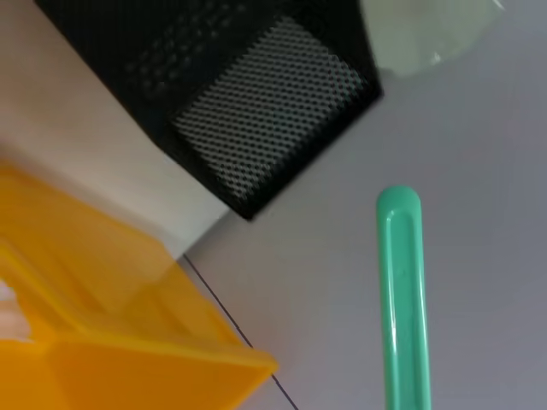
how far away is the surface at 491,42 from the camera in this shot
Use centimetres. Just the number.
36.7
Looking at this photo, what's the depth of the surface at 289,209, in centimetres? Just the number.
38.7
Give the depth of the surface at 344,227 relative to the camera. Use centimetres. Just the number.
36.7
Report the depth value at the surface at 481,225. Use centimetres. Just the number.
33.4
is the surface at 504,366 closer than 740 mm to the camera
yes
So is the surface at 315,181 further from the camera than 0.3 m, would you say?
yes
